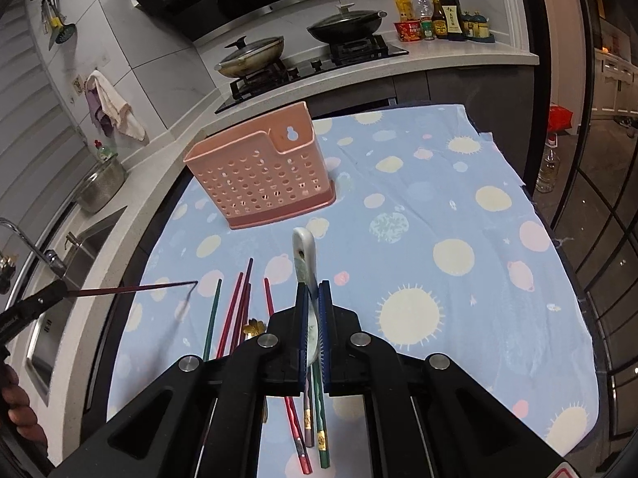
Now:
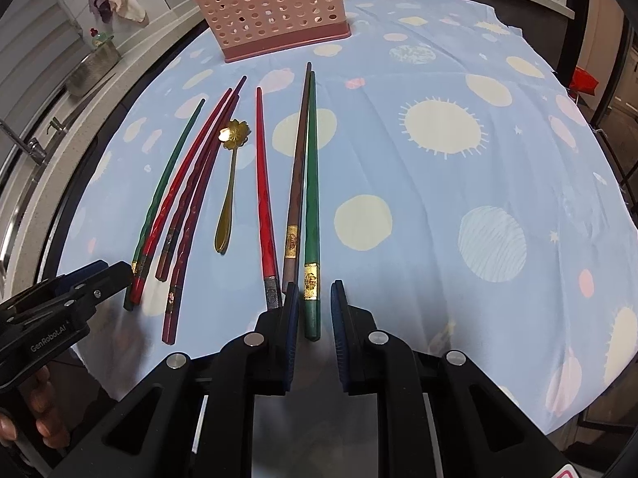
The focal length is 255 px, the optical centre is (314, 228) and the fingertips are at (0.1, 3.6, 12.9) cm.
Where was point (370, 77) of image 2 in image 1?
[354, 267]
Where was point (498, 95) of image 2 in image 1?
[462, 261]
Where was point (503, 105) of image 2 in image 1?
[465, 272]
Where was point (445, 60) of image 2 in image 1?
[417, 227]
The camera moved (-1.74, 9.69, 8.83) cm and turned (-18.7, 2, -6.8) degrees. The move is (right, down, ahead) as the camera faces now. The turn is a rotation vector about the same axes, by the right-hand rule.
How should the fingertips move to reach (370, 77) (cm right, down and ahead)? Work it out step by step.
Match in image 1: (354, 267)
Lens distortion: too large to triangulate
Depth by eye ~ 20.4 cm
Right of the camera ~ 5.3 cm
Down from the camera ~ -14.1 cm
From the fingertips = (right, down, depth) - fingertips = (5.3, -14.1, 20.4) - (0.1, 3.6, 12.9) = (5.2, -17.7, 7.5) cm
Between the fingers? no
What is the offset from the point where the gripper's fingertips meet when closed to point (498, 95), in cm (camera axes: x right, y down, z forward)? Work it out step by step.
Match in image 1: (462, 261)
Lens distortion: too large to triangulate
Depth by eye ~ 16.5 cm
Right of the camera ~ 17.2 cm
Down from the camera ~ -12.3 cm
From the fingertips = (right, down, depth) - fingertips = (17.2, -12.3, 16.5) - (0.1, 3.6, 12.9) = (17.1, -15.9, 3.6) cm
Between the fingers? no
